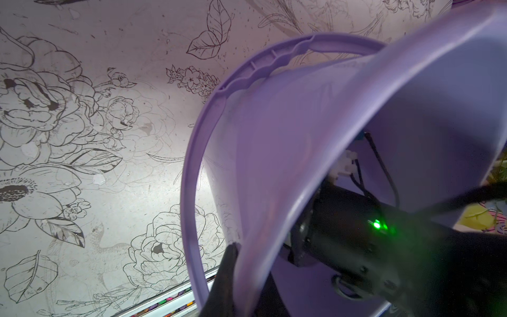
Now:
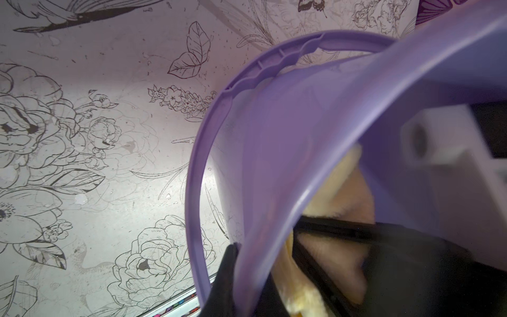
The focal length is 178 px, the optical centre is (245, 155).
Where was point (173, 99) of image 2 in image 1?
[191, 81]
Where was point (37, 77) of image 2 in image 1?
[57, 52]
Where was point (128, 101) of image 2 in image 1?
[146, 81]
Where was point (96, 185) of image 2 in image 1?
[113, 166]
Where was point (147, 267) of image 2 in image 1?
[161, 251]
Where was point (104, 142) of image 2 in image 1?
[122, 122]
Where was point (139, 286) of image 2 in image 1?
[153, 269]
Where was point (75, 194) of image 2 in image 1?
[93, 174]
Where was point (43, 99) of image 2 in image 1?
[63, 75]
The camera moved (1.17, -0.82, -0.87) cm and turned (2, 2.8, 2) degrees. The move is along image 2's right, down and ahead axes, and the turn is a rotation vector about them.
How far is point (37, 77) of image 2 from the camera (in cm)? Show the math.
Match in image 1: (57, 52)
Lens distortion: small, but non-square pixels can throw off triangulation
Depth ≈ 16.0 cm
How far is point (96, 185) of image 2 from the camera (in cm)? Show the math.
Match in image 1: (113, 166)
Lens distortion: small
Without the rotation = (113, 166) rotated by (-2, -2.8, -2) degrees = (99, 178)
Parallax in y = 178 - 185 = -7 px, too small to triangulate
Depth ≈ 19.7 cm
